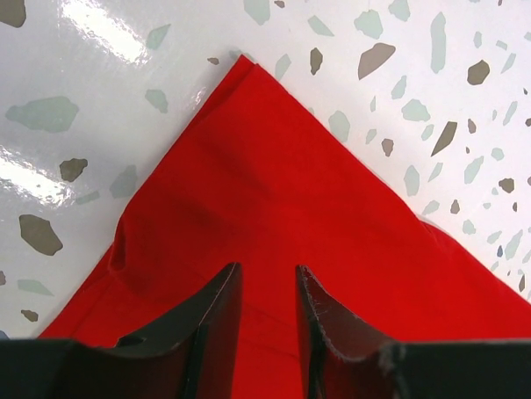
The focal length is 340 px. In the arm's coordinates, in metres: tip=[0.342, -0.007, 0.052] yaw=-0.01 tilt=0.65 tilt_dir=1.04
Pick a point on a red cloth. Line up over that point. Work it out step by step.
Red cloth: pixel (256, 188)
Spot straight below the gripper: (243, 238)
Gap right in the image ≈ 0.007 m
Gap up in the image ≈ 0.028 m
Image right, in the arm's axes = (cos(yaw), sin(yaw)) = (cos(-0.01), sin(-0.01)) = (1.000, -0.010)
Image up, in the arm's axes = (-sin(yaw), cos(yaw)) = (0.010, 1.000)
Move = gap right * image right + gap up * image up = 0.007 * (1.000, -0.010) + 0.028 * (0.010, 1.000) = (0.007, 0.028) m
Target = tip + move = (0.342, -0.007) + (0.007, 0.028) = (0.349, 0.021) m
Distance to move = sqrt(0.007^2 + 0.028^2) = 0.029 m
Lined up before moving (within 0.02 m)? 0.029 >= 0.02, so no
